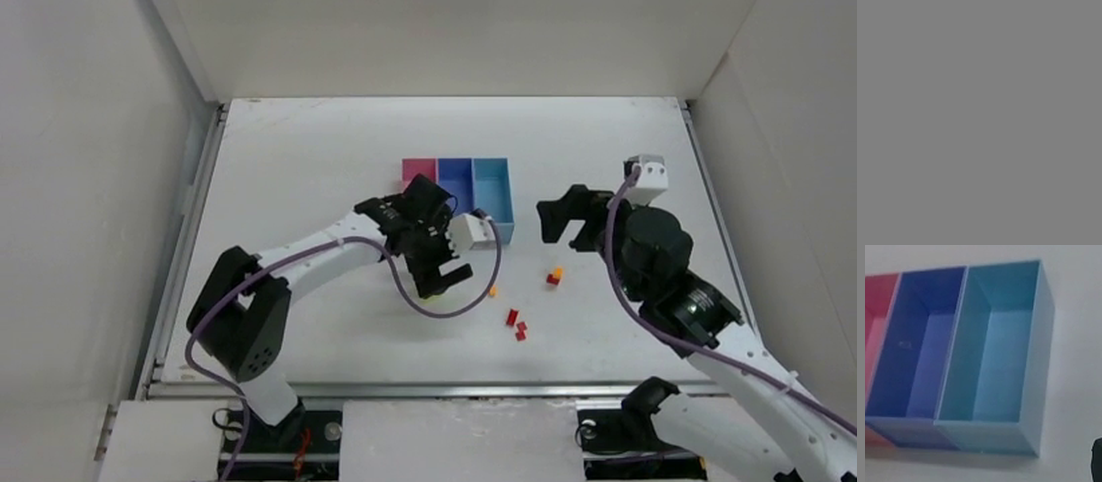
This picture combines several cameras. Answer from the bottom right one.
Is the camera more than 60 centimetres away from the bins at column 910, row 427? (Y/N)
N

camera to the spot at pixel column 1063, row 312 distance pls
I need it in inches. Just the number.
19.4

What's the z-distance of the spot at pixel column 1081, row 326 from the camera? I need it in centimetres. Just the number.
47.6

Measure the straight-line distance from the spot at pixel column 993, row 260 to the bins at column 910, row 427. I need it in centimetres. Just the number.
24.1

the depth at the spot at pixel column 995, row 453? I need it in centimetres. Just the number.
43.8

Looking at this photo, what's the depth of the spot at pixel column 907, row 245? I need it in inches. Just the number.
24.4

